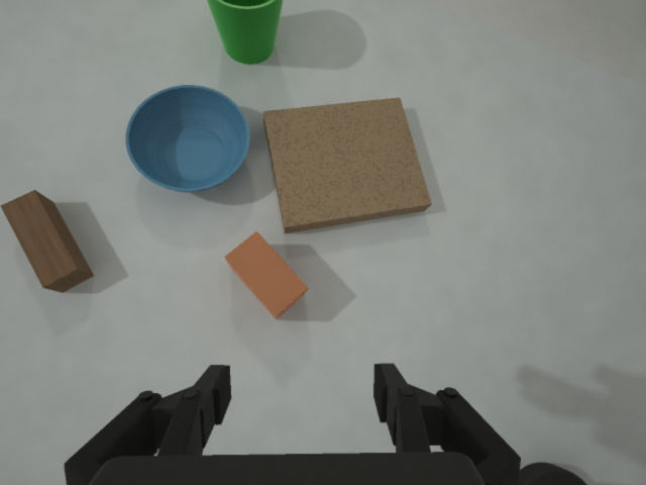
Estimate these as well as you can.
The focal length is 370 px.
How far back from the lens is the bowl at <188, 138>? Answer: Around 0.418 m.
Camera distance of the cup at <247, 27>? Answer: 0.396 m.
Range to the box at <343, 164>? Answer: Around 0.413 m.
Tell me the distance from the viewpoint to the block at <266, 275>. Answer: 0.343 m from the camera.
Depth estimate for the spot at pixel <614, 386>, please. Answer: Somewhere near 0.408 m.
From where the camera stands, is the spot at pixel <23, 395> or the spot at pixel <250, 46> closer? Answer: That would be the spot at pixel <23, 395>.
